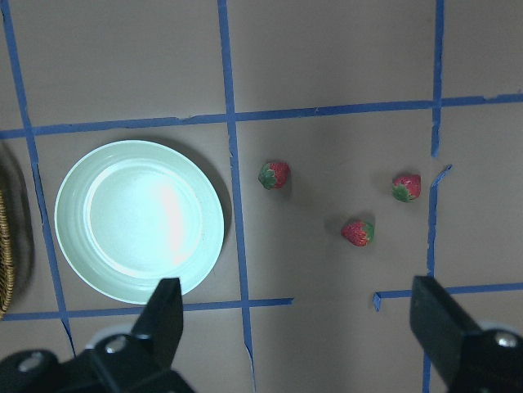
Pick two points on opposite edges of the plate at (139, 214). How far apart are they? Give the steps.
Physical span ≈ 19.5 cm
Edge pixels: (58, 240), (218, 201)
Span in pixels = √((218 - 58)² + (240 - 201)²) = 165 px
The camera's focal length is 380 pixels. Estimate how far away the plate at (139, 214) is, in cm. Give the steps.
Depth = focal length × physical span / span in pixels = 380 × 19.5 / 165 = 44.9 cm
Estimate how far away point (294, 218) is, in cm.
47.2
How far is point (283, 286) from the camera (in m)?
0.492
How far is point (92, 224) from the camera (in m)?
0.465
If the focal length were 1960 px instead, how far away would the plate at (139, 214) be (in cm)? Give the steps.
Depth = focal length × physical span / span in pixels = 1960 × 19.5 / 165 = 231.6 cm
